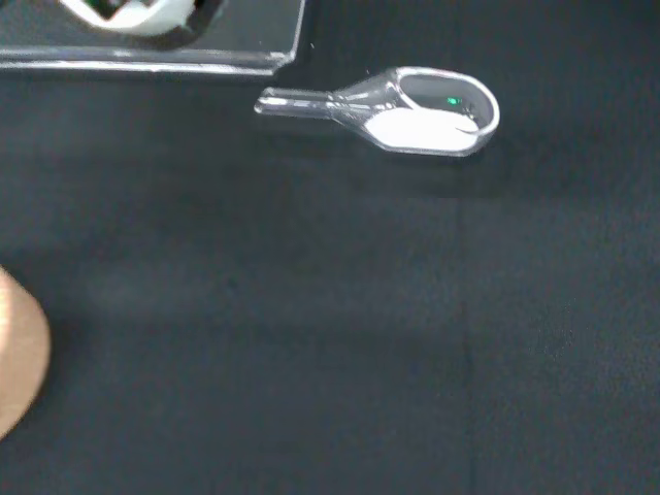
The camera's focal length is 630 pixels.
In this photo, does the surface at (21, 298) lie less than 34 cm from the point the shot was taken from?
Yes.
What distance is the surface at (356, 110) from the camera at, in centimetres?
Approximately 28.1 cm.
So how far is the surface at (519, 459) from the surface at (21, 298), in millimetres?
Approximately 186 mm.
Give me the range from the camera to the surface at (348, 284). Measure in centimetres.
Approximately 24.3 cm.
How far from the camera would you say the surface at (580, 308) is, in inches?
Approximately 9.2 in.
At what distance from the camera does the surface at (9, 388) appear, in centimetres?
Approximately 22.0 cm.
